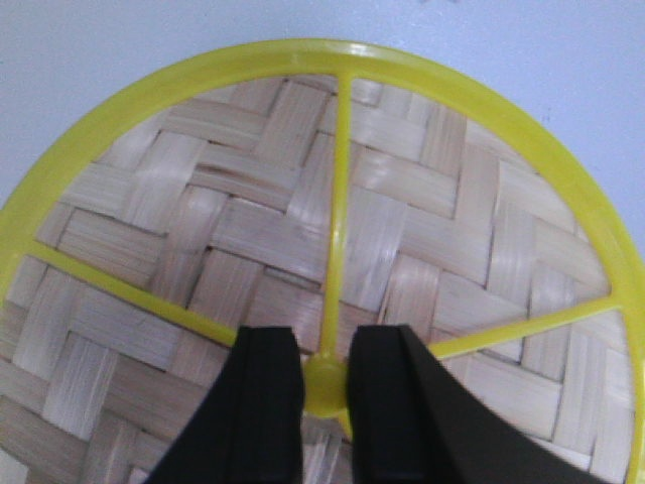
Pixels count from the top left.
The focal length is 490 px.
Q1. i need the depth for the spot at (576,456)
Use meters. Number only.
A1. 0.134

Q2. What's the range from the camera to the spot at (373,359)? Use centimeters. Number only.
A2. 10.3

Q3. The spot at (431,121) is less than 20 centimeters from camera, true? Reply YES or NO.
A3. YES

